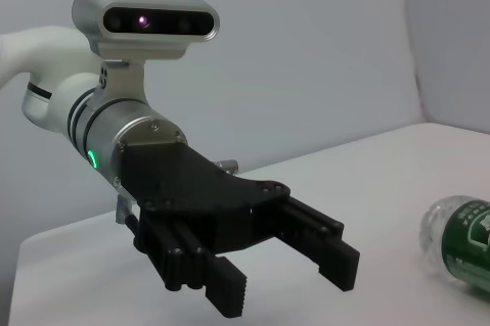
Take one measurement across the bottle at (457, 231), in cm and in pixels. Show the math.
Physical span ≈ 6.6 cm
Opposite edges: (457, 195), (457, 286)
Span in pixels = 286 - 195 = 91 px
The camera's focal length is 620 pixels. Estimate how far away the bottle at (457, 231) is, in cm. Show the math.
Depth = focal length · physical span / span in pixels = 620 · 6.6 / 91 = 45.0 cm
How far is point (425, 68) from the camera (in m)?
0.874
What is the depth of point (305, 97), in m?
0.873
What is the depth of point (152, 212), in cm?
32.4
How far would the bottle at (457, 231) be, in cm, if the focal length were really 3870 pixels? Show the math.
Depth = focal length · physical span / span in pixels = 3870 · 6.6 / 91 = 280.7 cm
